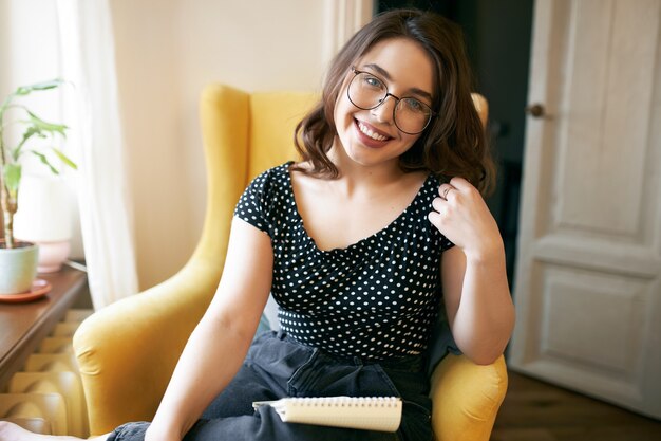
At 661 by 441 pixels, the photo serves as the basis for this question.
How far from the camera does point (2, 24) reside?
162cm

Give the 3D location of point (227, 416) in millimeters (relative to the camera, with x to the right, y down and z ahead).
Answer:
(-186, 353, 1130)

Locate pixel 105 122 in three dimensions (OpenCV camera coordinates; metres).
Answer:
(-0.57, -0.25, 1.58)

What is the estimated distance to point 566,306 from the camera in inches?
93.7

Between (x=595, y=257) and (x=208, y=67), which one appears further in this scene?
(x=595, y=257)

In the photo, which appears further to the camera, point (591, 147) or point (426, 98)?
point (591, 147)

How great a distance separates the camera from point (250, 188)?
1216 millimetres

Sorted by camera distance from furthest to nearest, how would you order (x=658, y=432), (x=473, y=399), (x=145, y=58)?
(x=658, y=432), (x=145, y=58), (x=473, y=399)

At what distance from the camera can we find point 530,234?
2447 mm

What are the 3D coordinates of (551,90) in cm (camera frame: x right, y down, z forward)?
(82, -48, 231)

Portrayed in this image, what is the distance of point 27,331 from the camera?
128 centimetres

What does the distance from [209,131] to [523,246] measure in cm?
139

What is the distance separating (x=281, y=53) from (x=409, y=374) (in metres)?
1.12

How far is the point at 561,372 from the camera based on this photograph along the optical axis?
2436mm

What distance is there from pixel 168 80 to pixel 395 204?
0.94 meters

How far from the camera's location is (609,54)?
2.16 m

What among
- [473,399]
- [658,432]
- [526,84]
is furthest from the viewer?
[526,84]

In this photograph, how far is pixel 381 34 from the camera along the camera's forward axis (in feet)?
3.73

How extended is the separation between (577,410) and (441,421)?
137cm

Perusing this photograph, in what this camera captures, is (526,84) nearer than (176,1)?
No

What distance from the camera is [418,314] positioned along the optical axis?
1195mm

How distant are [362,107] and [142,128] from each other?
946 mm

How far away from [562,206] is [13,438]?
1966 millimetres
